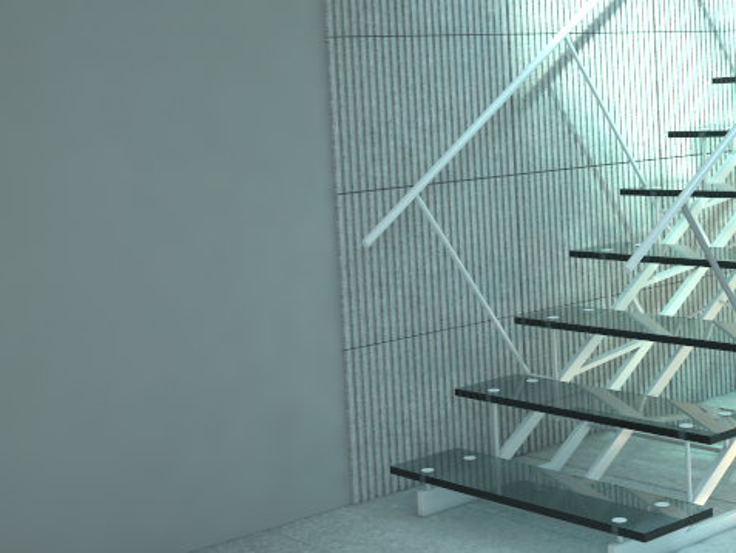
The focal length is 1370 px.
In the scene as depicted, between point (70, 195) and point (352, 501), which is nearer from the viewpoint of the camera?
point (70, 195)

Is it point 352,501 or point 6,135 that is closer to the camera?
point 6,135

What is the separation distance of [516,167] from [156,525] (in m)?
1.44

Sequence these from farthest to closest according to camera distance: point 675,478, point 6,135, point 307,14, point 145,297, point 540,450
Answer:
point 540,450
point 675,478
point 307,14
point 145,297
point 6,135

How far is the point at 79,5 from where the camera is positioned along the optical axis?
3041mm

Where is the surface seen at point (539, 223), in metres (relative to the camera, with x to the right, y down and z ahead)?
(0.50, -0.16, 3.99)

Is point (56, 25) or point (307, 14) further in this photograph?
point (307, 14)

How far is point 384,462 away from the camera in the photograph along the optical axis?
368cm

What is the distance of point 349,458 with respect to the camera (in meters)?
3.62

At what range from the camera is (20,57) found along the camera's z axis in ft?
9.73

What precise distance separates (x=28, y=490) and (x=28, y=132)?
30.7 inches

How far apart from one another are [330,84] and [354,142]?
0.55ft

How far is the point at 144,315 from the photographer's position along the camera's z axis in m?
3.21

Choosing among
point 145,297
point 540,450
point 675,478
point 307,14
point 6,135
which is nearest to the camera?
point 6,135

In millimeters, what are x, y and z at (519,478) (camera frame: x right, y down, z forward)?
(368, 486, 3375)

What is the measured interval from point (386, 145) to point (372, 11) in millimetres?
357

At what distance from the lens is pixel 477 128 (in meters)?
3.67

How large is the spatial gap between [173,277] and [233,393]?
1.10 ft

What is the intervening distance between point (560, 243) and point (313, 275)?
90 cm

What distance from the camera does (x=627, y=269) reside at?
9.16 ft

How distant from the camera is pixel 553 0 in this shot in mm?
3975

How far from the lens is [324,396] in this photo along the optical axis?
11.7 feet

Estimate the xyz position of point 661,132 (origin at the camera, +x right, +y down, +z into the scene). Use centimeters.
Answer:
(93, -46, 432)
